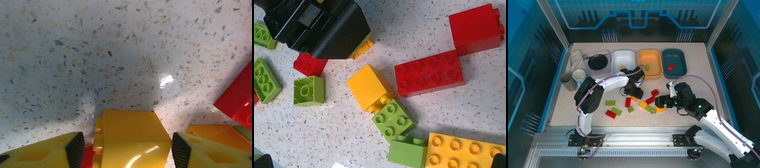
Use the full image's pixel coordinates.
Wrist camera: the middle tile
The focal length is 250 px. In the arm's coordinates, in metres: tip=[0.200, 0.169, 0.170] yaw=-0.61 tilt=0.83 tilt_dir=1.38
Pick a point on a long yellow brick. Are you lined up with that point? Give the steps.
Long yellow brick: at (464, 154)
Going straight down, the gripper lands at: (449, 154)
Offset right in the picture ~ 0.012 m
Offset up in the picture ~ 0.000 m
Picture right, in the arm's axes = (cos(yaw), sin(yaw)) = (cos(-0.61), sin(-0.61)) = (0.820, -0.573)
Picture up, in the arm's axes = (-sin(yaw), cos(yaw)) = (0.573, 0.820)
Move = offset right * picture right + offset up * picture up = 0.012 * (0.820, -0.573) + 0.000 * (0.573, 0.820) = (0.010, -0.007) m
Goal = tip + move = (0.200, 0.169) + (0.010, -0.007) = (0.210, 0.162) m
Length of the move = sqrt(0.010**2 + (-0.007)**2) = 0.012 m
Lined up (within 0.02 m)? 0.012 < 0.02, so yes
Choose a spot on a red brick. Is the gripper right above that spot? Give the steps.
Red brick: at (427, 73)
Going straight down, the gripper lands at: (449, 154)
Offset right in the picture ~ -0.015 m
Offset up in the picture ~ 0.075 m
Picture right, in the arm's axes = (cos(yaw), sin(yaw)) = (cos(-0.61), sin(-0.61)) = (0.820, -0.573)
Picture up, in the arm's axes = (-sin(yaw), cos(yaw)) = (0.573, 0.820)
Move = offset right * picture right + offset up * picture up = -0.015 * (0.820, -0.573) + 0.075 * (0.573, 0.820) = (0.031, 0.070) m
Goal = tip + move = (0.200, 0.169) + (0.031, 0.070) = (0.231, 0.239) m
Length of the move = sqrt(0.031**2 + 0.070**2) = 0.077 m
Lined up (within 0.02 m)? 0.077 >= 0.02, so no
